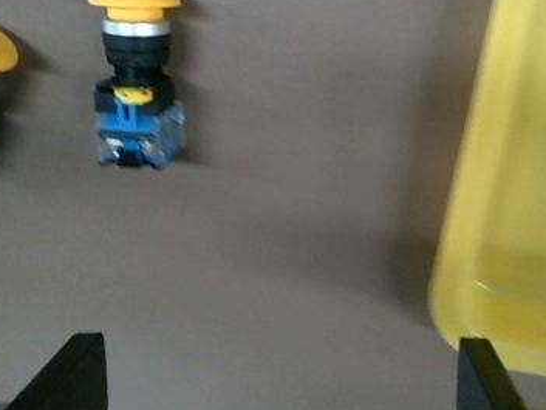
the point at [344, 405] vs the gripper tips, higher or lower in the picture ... Lower
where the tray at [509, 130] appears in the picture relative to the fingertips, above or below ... Above
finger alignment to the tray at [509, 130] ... Right 3.8 inches, then up 1.8 inches
